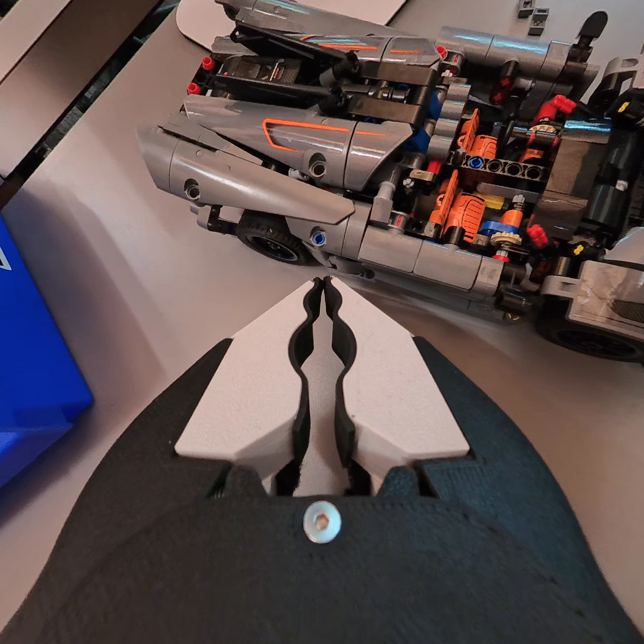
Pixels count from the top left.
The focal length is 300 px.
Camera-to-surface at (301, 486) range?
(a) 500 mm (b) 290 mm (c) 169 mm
c
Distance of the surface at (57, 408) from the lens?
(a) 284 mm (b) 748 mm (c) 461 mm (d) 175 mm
d
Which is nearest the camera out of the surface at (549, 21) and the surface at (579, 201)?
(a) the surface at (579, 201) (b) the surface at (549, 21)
a
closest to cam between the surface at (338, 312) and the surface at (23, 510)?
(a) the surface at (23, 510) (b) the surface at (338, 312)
b
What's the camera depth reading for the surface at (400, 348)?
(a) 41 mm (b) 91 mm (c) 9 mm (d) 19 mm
b
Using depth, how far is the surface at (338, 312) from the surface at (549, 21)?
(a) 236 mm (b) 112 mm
a
